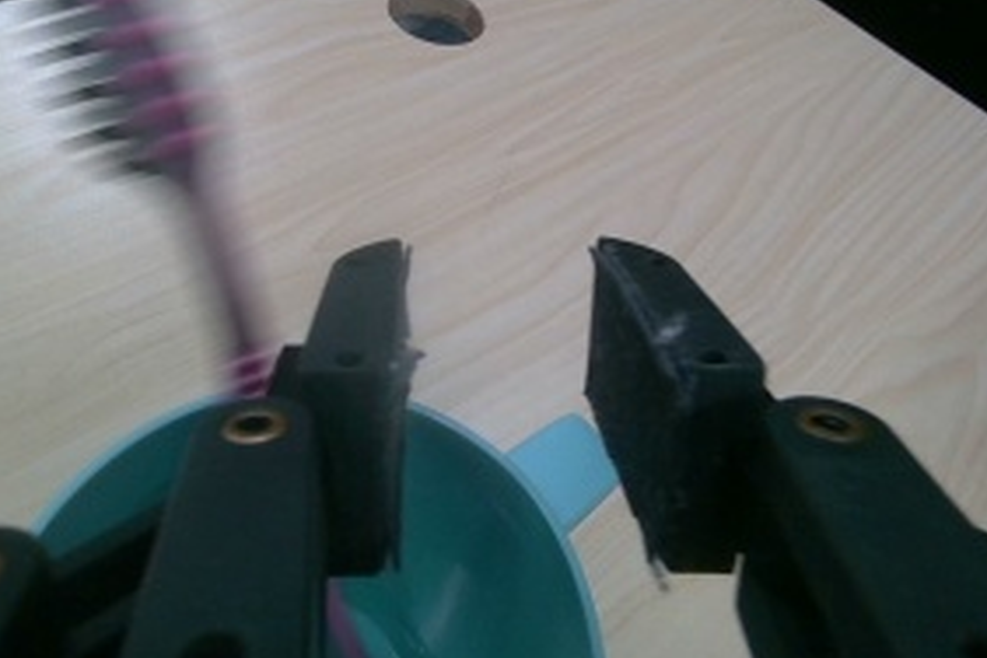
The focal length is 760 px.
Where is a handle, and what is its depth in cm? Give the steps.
Position in the image: (565, 463)
Endpoints: (542, 431), (597, 504)
Size in the image = sqrt((597 - 542)^2 + (504 - 431)^2) = 91 px
Real size: about 1.6 cm
Distance from the camera = focal length * real size / size in the image = 760 * 1.6 / 91 = 13.4 cm
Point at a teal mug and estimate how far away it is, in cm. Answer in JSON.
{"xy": [481, 607], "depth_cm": 15.0}
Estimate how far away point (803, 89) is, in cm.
41.2
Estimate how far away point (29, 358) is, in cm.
22.5
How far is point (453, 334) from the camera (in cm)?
26.3
